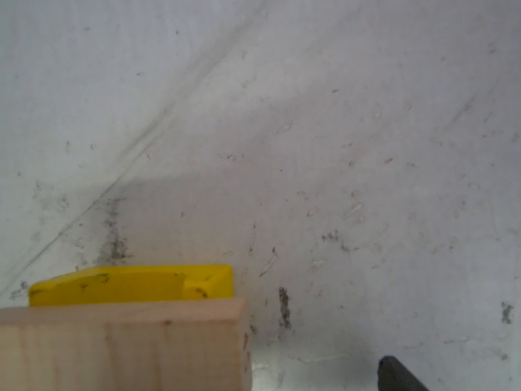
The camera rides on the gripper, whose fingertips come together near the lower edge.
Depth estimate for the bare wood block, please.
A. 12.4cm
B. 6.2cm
B
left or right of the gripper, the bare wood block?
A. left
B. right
A
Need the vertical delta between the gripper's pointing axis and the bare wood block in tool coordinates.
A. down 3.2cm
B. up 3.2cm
B
